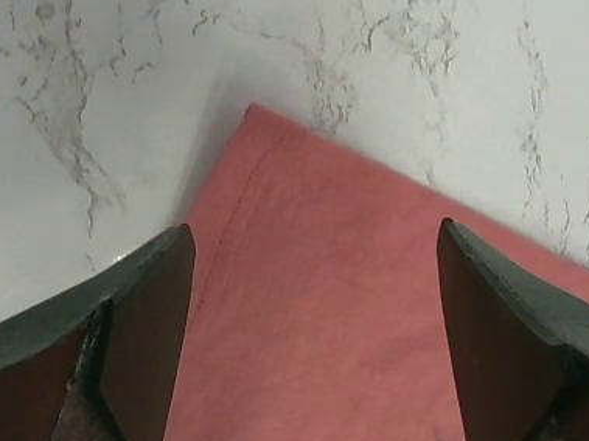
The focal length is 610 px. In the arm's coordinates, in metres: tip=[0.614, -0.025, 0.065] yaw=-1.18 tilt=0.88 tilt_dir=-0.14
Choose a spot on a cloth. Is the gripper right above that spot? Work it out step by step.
Cloth: pixel (316, 421)
Going straight down, the gripper lands at: (236, 206)
Gap right in the image: about 0.033 m
Gap up in the image: about -0.086 m
Image right, in the arm's axes = (cos(yaw), sin(yaw)) = (cos(-1.18), sin(-1.18)) = (0.381, -0.925)
Image up, in the arm's axes = (-sin(yaw), cos(yaw)) = (0.925, 0.381)
Move = gap right * image right + gap up * image up = 0.033 * (0.381, -0.925) + (-0.086) * (0.925, 0.381) = (-0.067, -0.063) m
Target = tip + move = (0.614, -0.025) + (-0.067, -0.063) = (0.547, -0.088) m
Distance to move = sqrt((-0.067)^2 + (-0.063)^2) = 0.092 m
Lined up (within 0.02 m)? 0.092 >= 0.02, so no
